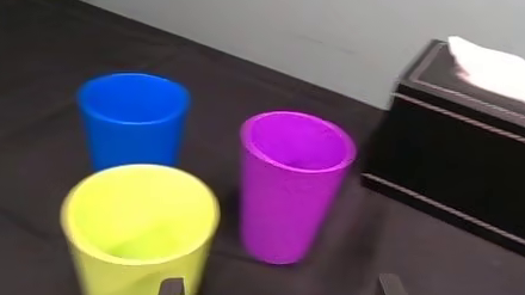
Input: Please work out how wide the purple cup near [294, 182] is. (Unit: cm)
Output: Close to 5.7 centimetres.
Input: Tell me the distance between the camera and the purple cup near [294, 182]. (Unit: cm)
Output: That's 24.9 centimetres.
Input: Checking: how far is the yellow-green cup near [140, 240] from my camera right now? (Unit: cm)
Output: It's 24.4 centimetres away.
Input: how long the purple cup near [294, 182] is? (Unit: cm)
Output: Estimated 9.4 centimetres.
